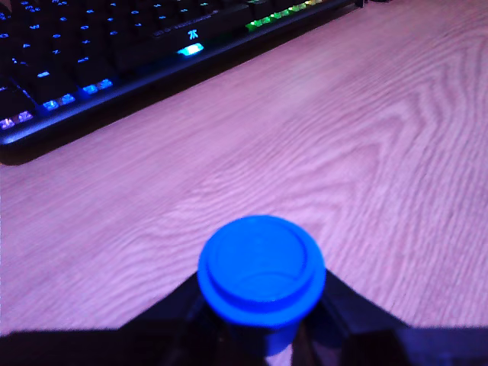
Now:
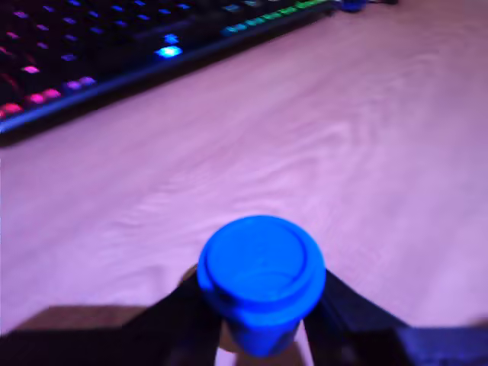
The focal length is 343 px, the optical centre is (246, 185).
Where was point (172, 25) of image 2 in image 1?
[196, 21]
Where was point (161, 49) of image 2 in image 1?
[184, 49]
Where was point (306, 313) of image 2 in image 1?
on the gripper
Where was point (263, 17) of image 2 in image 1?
[289, 10]
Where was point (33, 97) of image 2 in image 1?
[47, 105]
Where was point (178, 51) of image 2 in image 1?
[203, 50]
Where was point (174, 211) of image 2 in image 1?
[210, 216]
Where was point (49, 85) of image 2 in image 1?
[64, 90]
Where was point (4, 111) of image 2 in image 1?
[16, 122]
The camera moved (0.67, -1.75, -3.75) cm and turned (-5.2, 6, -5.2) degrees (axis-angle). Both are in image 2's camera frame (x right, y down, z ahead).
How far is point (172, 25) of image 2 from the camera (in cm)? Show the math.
In image 1: (196, 21)
Lens distortion: small
Corrected for the turn = (196, 21) rotated by (5.2, -6, 5.2) degrees = (173, -29)
Shift in y = -29 - 25 = -54 px
Pixels from centre = -29 - 185 = -214 px
Depth = (focal length · move down - pixels from centre · move ahead) / shift = (343 · (-1.75) - (-214) · (-3.75)) / (-54) = (-600.25 - 802.5) / (-54) = -1402.75 / (-54) = 26.0 cm
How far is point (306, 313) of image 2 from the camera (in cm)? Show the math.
In image 1: it moves with the camera, so can't triangulate
Estimated depth ≈ 8.1 cm
